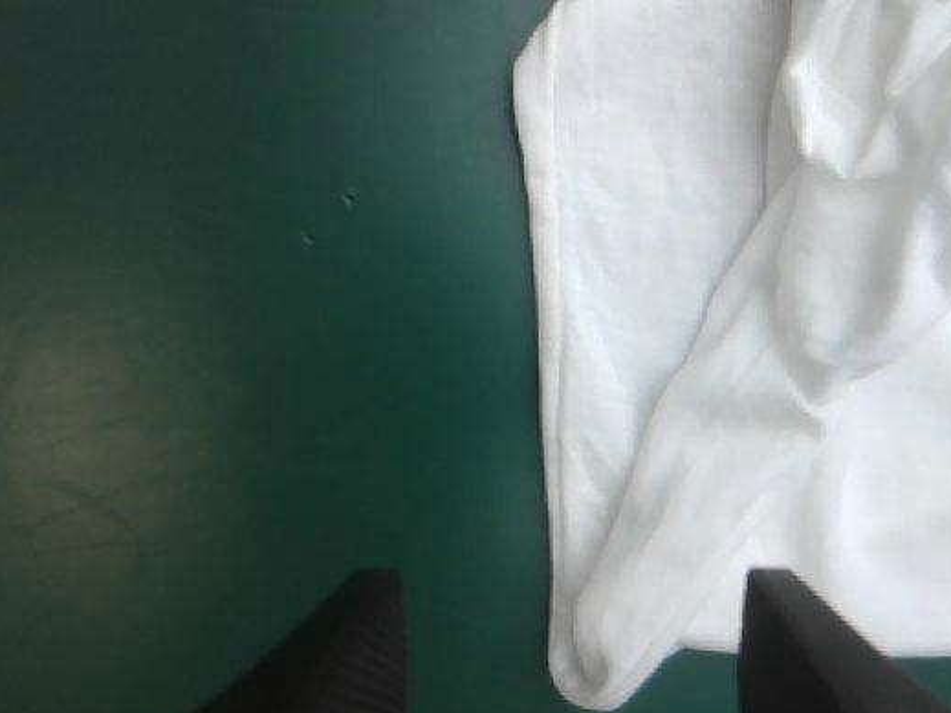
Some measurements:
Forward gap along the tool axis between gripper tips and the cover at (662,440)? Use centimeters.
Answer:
~10.4 centimeters.
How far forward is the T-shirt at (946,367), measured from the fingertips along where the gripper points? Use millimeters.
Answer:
~119 millimeters.
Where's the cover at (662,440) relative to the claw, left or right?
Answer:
Right.
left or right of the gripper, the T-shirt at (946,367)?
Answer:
Right.
